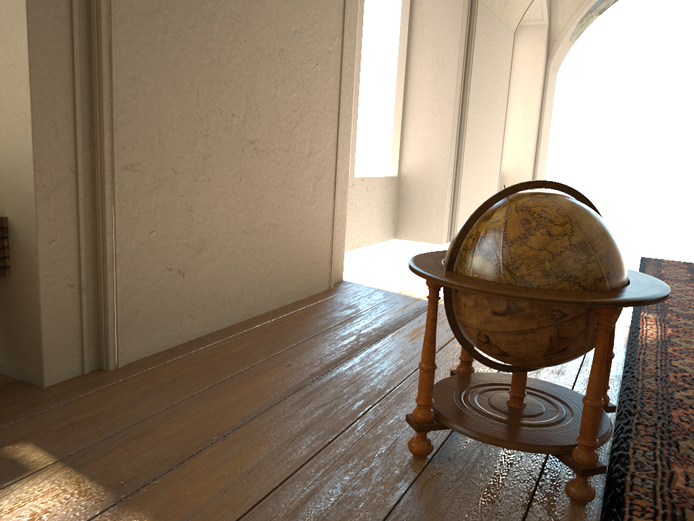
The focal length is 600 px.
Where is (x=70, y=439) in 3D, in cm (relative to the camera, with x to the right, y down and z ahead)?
(-142, 86, 308)

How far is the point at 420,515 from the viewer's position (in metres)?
2.61

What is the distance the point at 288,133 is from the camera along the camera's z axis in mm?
5569

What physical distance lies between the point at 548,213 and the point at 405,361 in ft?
6.69

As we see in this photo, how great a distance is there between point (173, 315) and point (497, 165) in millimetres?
10087

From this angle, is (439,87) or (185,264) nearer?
(185,264)

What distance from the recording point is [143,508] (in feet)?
8.35

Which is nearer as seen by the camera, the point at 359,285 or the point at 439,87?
the point at 359,285

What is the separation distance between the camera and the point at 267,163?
5336 mm

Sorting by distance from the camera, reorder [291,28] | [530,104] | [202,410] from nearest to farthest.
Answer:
[202,410]
[291,28]
[530,104]

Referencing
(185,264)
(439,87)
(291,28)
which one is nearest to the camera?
(185,264)

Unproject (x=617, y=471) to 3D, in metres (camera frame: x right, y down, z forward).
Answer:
(1.36, 1.00, 3.03)

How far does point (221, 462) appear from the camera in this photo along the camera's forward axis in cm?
294

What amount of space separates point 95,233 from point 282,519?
230 centimetres

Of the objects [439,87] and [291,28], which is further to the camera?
[439,87]

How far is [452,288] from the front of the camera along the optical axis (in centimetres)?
299

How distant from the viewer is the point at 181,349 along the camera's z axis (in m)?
4.52

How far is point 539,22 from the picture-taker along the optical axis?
16559mm

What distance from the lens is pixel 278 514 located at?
8.42 feet

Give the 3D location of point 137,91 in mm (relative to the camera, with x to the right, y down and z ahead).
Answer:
(-1365, -1178, 3909)

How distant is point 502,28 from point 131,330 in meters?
10.4

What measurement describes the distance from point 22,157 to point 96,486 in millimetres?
1945

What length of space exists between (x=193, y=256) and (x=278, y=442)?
1.95 meters
